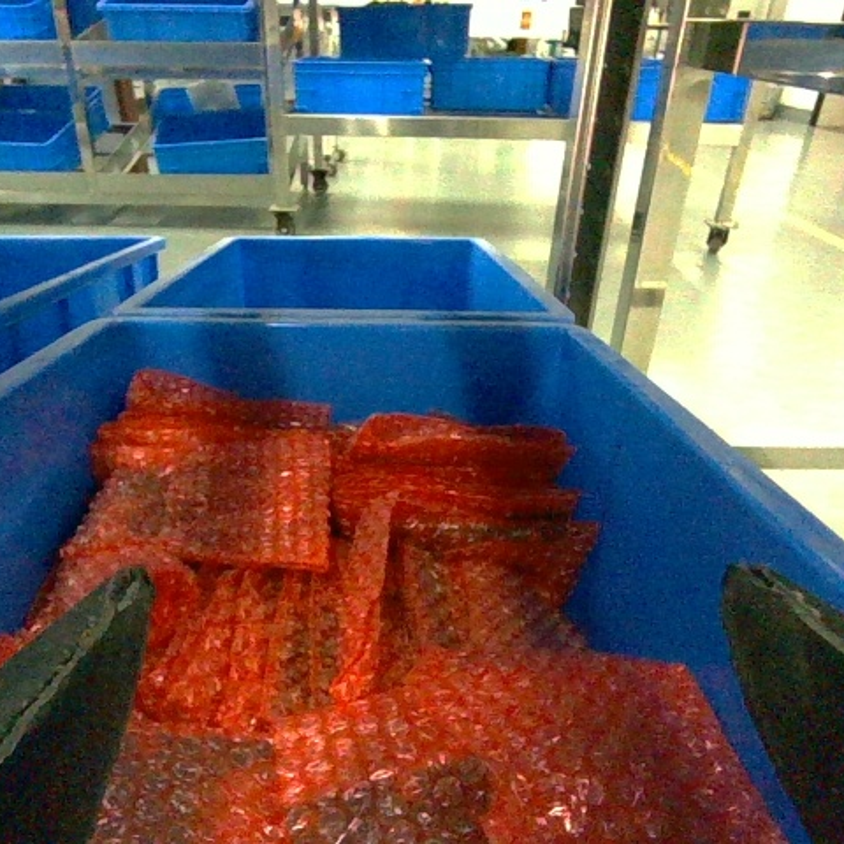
In the gripper's forward direction, the gap from the tips to the red bubble wrap located at 375,582 measures one hundred seventy-three millimetres.
The arm's lateral step to align the jaws with the red bubble wrap located at 375,582 is nine millimetres to the left.
